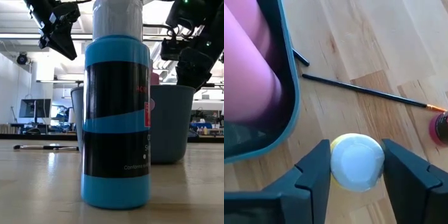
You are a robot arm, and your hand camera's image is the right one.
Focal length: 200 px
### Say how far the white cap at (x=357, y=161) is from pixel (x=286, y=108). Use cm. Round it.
9 centimetres.

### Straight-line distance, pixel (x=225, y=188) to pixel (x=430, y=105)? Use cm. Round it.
21 centimetres.

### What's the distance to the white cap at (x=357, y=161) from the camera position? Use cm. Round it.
9 centimetres.

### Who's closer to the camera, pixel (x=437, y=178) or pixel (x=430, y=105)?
Pixel (x=437, y=178).

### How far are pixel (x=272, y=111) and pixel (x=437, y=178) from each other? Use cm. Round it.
12 centimetres.

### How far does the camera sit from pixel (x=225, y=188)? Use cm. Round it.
19 centimetres.

